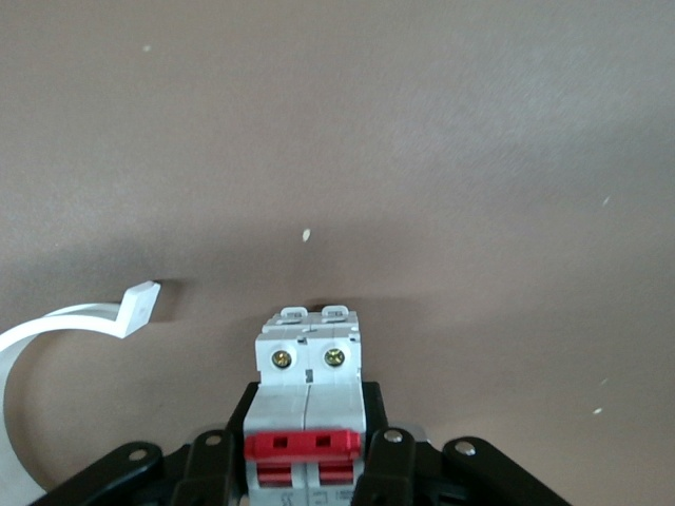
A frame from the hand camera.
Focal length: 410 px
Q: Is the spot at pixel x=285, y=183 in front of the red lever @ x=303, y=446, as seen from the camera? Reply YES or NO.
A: NO.
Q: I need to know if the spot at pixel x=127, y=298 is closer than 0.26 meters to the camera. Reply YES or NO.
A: YES.
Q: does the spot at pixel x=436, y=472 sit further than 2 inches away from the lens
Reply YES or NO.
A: YES.
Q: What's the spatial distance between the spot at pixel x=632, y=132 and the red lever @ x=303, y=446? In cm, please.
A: I'd say 18.0 centimeters.
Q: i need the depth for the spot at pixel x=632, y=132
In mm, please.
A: Depth: 171 millimeters.
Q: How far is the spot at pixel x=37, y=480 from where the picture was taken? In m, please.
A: About 0.204 meters from the camera.
